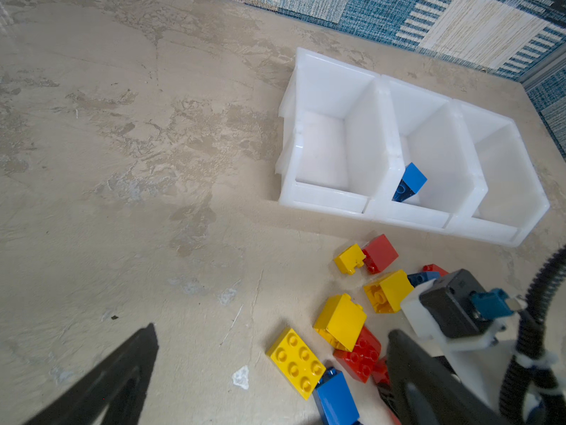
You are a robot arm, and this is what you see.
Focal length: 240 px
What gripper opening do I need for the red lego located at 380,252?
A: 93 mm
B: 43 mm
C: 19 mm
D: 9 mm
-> B
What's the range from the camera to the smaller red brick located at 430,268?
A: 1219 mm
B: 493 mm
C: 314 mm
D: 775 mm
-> C
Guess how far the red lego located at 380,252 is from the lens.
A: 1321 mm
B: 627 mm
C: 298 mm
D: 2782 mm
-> C
